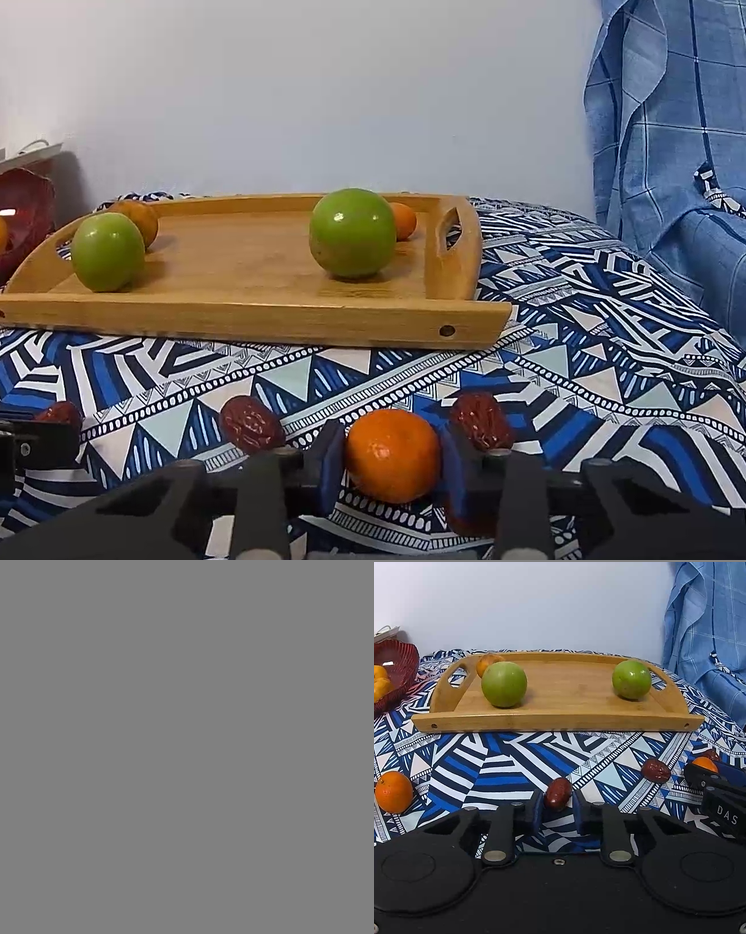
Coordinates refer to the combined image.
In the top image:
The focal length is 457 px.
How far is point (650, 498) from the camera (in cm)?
7.2
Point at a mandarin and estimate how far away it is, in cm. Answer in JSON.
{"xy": [393, 456], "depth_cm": 12.8}
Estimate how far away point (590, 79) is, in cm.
58.2
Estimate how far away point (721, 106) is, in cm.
48.6
